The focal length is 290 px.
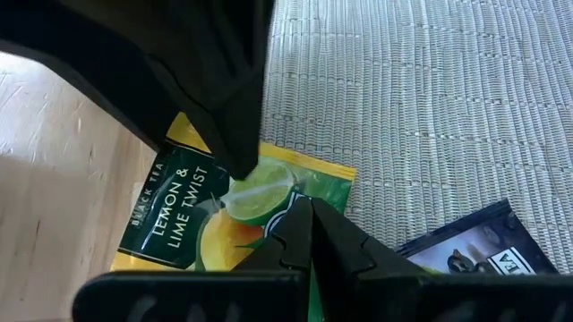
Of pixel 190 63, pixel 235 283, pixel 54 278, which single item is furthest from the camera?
pixel 54 278

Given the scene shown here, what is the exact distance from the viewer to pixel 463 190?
12.7 centimetres

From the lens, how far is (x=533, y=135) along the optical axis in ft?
0.450

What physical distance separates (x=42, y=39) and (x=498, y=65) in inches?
7.70

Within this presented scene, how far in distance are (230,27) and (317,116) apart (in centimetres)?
6.9

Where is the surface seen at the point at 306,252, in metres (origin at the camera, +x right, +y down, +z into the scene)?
(0.004, 0.020, 0.065)

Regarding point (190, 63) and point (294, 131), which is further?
point (294, 131)

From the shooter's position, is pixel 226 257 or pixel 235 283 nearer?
pixel 235 283

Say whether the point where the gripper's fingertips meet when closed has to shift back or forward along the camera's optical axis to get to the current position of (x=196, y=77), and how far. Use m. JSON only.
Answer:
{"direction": "back", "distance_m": 0.030}

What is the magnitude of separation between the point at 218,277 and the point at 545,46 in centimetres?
20.4

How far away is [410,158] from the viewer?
13.2cm

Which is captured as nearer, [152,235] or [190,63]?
[190,63]

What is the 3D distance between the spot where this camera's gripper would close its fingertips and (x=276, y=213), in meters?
0.016

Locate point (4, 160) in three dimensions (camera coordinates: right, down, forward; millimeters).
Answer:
(-136, -1, 138)

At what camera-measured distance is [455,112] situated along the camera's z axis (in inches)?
5.57

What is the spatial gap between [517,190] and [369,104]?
7.6 cm

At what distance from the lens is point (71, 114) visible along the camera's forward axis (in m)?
0.144

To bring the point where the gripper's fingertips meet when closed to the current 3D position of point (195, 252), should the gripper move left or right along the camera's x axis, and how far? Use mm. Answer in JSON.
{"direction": "left", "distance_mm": 45}

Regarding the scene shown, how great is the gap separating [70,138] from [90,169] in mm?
21

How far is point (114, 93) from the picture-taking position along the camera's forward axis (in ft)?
0.340

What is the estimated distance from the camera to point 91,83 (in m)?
0.098

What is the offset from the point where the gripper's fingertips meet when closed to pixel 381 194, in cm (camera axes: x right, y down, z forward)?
(3.0, -0.5, 1.6)

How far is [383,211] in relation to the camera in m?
0.123

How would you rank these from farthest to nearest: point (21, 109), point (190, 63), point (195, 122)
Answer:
point (21, 109) → point (195, 122) → point (190, 63)

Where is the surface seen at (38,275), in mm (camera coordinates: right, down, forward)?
(-107, 48, 122)

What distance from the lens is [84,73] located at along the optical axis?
0.314 ft
